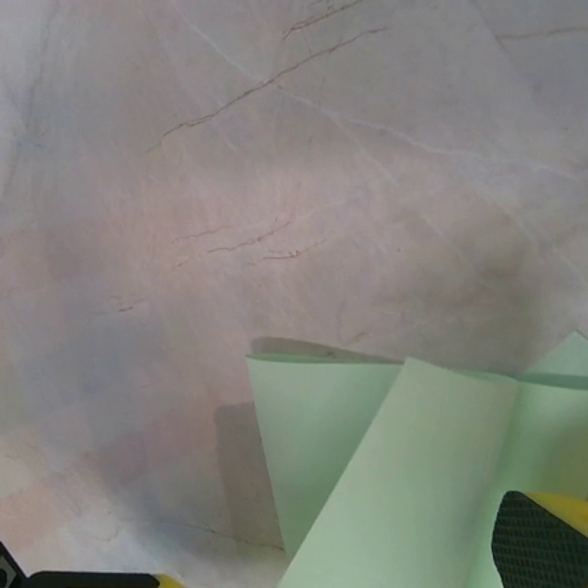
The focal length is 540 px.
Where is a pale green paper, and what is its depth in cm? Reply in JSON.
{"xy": [376, 570], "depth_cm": 11.0}
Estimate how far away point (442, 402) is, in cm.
10.1
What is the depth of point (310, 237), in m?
0.12
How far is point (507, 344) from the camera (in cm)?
9.3
